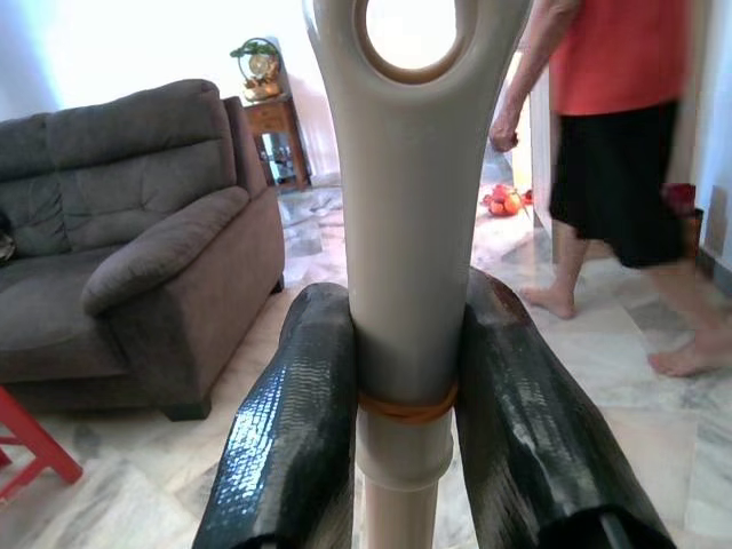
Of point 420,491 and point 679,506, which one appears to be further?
point 679,506

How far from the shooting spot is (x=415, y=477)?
9.7cm

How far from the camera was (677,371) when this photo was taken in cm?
113.8

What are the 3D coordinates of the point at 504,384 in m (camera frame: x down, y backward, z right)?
(0.015, -0.064, 0.019)

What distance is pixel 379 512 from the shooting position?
114mm

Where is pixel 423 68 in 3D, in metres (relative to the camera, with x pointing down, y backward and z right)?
(-0.029, -0.066, 0.008)

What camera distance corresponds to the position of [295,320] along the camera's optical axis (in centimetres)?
8.2

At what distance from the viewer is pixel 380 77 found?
61 mm

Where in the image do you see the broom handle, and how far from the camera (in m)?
[406, 228], 0.068 m

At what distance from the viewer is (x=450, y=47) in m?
0.061

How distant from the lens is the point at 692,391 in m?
1.091

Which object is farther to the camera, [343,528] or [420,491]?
[420,491]

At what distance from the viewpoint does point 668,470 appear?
3.110 ft

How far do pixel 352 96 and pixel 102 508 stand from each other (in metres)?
1.398

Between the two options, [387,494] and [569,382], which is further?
[387,494]

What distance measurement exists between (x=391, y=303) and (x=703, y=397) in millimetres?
1293
